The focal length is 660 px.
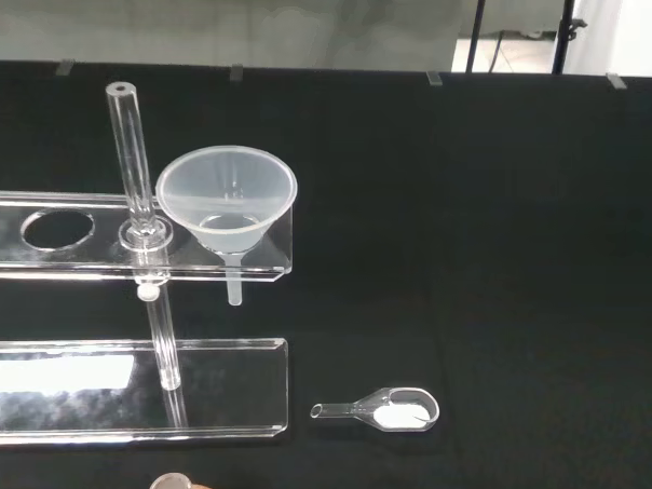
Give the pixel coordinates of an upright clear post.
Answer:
[136,162]

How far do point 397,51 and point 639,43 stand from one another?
452mm

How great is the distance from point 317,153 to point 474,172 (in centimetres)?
19.6

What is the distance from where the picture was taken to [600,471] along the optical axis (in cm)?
52.6

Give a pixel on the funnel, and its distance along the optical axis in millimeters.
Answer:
(228,201), 450 millimeters

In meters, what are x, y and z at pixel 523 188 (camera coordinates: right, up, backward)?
(0.238, 0.068, -0.797)

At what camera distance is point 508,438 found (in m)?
0.54

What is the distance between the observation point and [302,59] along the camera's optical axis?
1.22m

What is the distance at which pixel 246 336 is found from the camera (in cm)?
60.8

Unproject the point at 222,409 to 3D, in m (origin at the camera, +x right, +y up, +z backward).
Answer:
(-0.086, -0.138, -0.549)

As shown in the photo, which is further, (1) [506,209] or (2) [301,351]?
(1) [506,209]

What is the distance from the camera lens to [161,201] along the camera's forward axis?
1.341 ft

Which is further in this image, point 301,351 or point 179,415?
point 301,351

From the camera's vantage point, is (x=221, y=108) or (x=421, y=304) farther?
(x=221, y=108)

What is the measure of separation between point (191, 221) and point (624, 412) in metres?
0.40

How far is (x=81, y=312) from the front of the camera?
2.040ft

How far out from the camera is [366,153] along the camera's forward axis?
836mm

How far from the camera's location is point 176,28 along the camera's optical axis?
1.18 metres

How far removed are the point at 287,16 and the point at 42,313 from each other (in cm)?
74.8
